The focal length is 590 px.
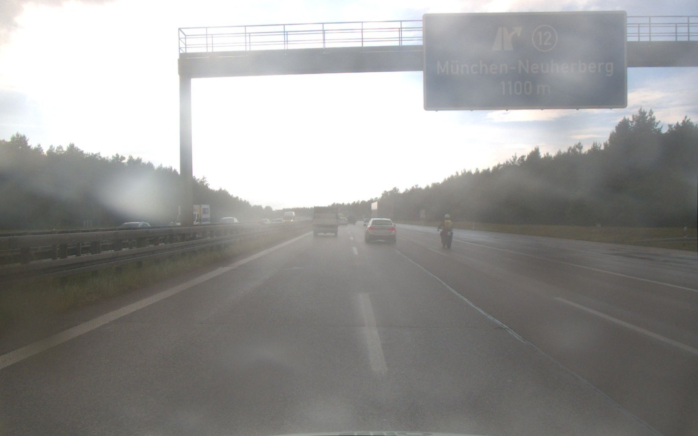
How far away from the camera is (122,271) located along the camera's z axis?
13.4 meters

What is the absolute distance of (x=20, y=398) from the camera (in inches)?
203

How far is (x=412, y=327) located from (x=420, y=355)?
1810mm

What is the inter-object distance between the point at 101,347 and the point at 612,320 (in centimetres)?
741

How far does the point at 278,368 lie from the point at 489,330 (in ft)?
11.4

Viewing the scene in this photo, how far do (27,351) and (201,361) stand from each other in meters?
2.13

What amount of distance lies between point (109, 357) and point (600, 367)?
17.5 ft

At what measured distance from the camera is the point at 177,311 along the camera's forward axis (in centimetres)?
973

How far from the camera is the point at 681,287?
14051 millimetres

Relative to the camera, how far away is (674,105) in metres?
21.8

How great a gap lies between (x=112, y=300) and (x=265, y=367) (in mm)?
5675

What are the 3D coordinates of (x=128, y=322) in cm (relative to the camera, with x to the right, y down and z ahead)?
(-329, 150, 854)

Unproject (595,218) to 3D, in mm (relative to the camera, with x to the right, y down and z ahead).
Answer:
(19129, 311, 46655)

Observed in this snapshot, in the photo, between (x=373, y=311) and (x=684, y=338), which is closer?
(x=684, y=338)

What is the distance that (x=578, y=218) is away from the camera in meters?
47.2

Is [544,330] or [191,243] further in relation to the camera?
[191,243]

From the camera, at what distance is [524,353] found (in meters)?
6.82

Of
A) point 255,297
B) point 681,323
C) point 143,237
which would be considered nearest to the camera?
point 681,323

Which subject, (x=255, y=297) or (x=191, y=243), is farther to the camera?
(x=191, y=243)

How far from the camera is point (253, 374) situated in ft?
19.3

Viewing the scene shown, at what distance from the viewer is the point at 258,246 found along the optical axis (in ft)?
95.4

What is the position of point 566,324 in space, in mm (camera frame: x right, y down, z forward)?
(3195, 1580, 8870)

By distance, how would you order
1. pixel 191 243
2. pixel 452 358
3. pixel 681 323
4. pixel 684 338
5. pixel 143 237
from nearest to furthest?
1. pixel 452 358
2. pixel 684 338
3. pixel 681 323
4. pixel 143 237
5. pixel 191 243
